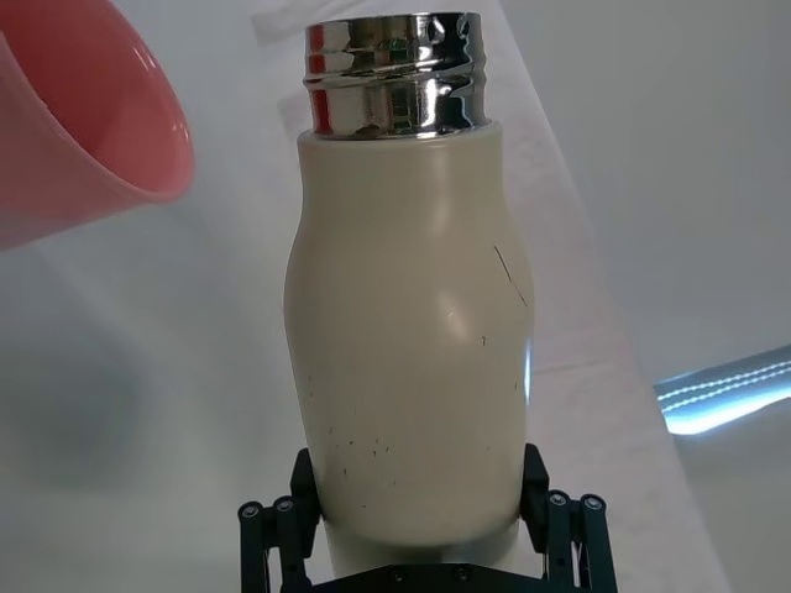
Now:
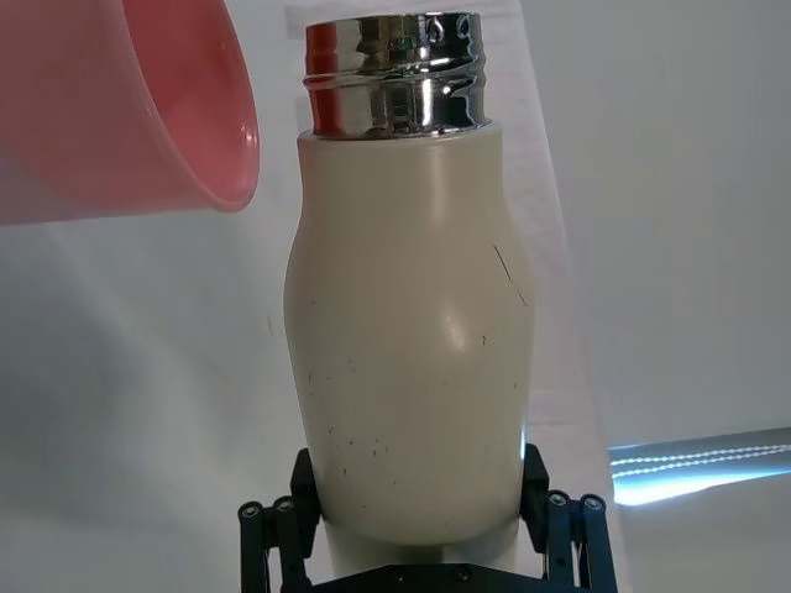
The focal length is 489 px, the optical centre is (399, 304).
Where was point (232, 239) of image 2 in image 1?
[231, 240]
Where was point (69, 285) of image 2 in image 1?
[70, 301]
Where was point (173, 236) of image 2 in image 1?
[167, 245]
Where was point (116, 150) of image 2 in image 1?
[36, 162]
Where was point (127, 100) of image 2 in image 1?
[29, 117]
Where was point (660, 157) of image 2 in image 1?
[658, 74]
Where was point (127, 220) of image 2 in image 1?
[117, 237]
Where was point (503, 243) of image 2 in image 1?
moved
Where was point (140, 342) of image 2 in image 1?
[149, 343]
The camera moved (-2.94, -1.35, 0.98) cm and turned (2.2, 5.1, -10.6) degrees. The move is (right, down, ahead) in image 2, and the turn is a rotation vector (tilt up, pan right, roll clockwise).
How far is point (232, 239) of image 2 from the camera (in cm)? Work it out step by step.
Same point in image 1: (231, 240)
Lens distortion: small
Without the rotation = (231, 240) rotated by (-2.2, -5.1, 10.6) degrees = (196, 222)
Parallax in x = 196 − 232 = -36 px
Pixels from centre = 196 − 399 = -203 px
Depth = (focal length × move right − pixels from centre × move ahead) / parallax = (489 × (-2.94) − (-203) × 0.98) / (-36) = (-1437.66 − (-198.94)) / (-36) = -1238.72 / (-36) = 34.4 cm
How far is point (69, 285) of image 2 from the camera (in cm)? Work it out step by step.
Same point in image 1: (70, 301)
Lens distortion: small
Without the rotation = (70, 301) rotated by (-2.2, -5.1, 10.6) degrees = (9, 251)
Parallax in x = 9 − 69 = -60 px
Pixels from centre = 9 − 399 = -390 px
Depth = (focal length × move right − pixels from centre × move ahead) / parallax = (489 × (-2.94) − (-390) × 0.98) / (-60) = (-1437.66 − (-382.2)) / (-60) = -1055.46 / (-60) = 17.6 cm
